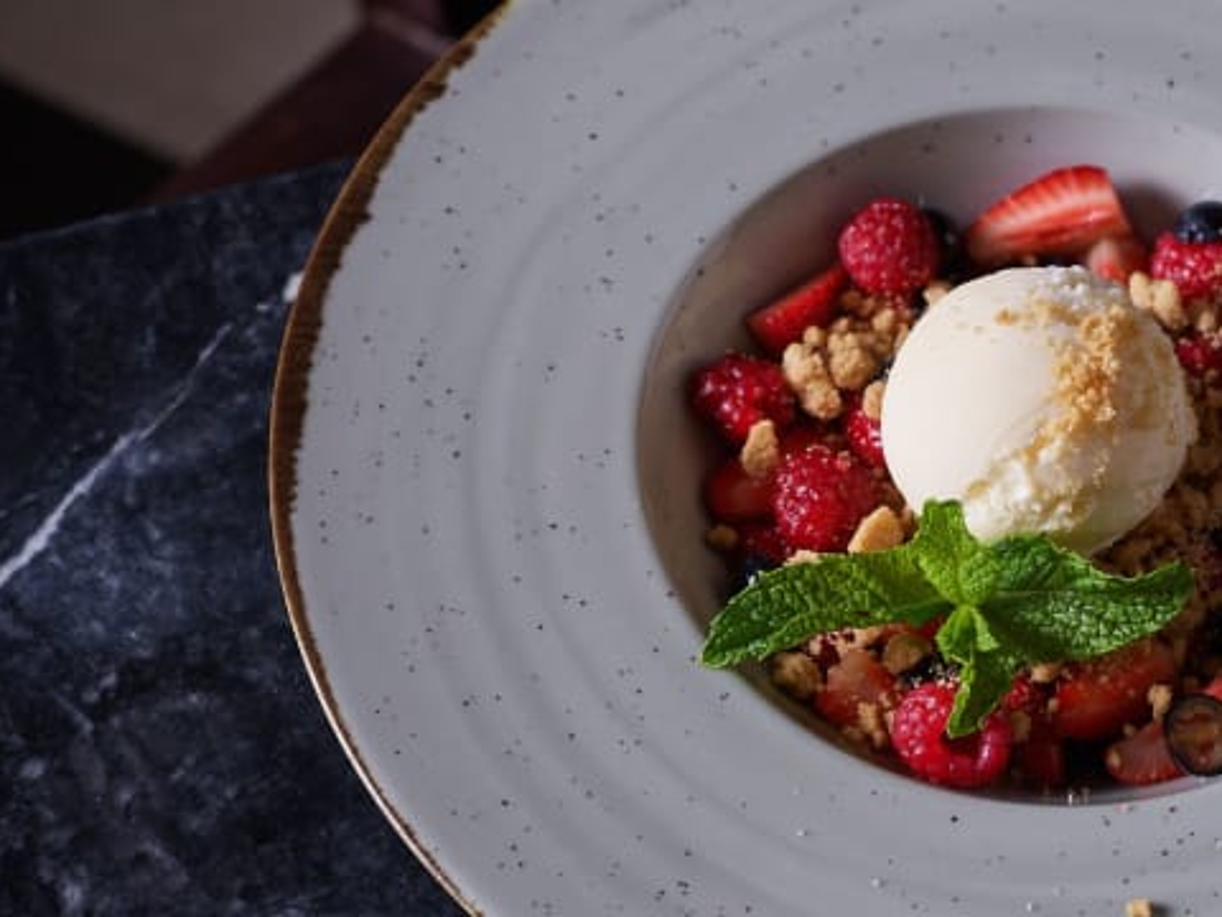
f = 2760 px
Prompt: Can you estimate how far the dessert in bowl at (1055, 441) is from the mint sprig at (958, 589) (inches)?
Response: 1.2

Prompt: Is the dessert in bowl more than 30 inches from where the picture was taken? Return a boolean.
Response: false

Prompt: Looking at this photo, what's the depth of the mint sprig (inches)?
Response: 17.4

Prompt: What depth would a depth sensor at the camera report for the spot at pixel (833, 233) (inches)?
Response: 20.0

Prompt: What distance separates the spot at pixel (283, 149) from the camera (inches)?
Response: 23.8

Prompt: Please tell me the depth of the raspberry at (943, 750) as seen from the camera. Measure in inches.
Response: 17.6

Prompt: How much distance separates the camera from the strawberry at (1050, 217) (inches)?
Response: 19.6

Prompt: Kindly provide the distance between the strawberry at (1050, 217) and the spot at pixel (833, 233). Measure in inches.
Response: 1.6

